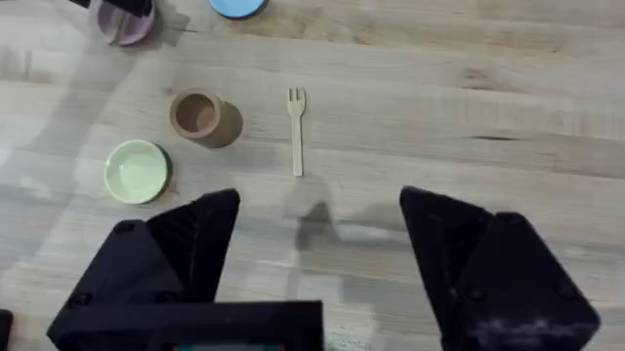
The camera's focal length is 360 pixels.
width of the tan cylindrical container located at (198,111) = 5.4 cm.
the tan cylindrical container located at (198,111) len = 8.0 cm.
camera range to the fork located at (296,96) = 44.1 cm.
